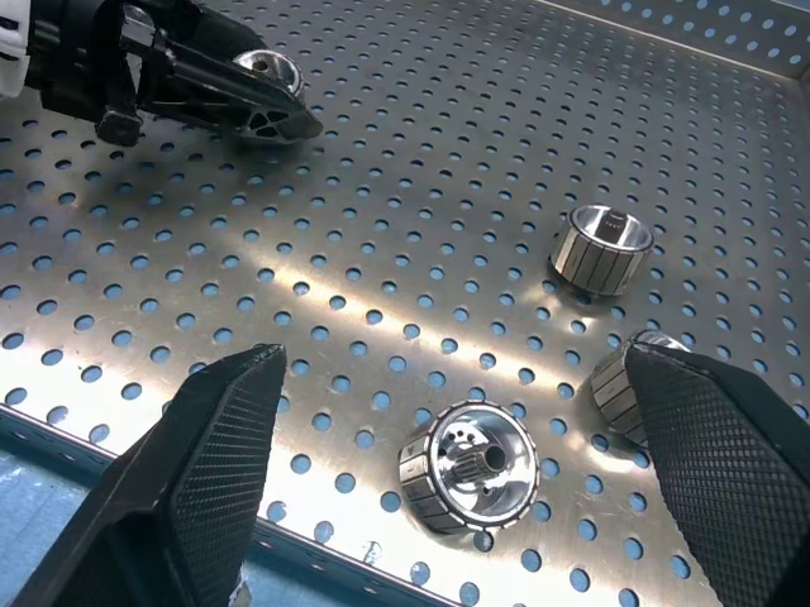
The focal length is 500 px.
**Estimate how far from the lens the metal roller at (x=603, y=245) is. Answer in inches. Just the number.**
7.7

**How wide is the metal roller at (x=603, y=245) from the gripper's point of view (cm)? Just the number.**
3.3

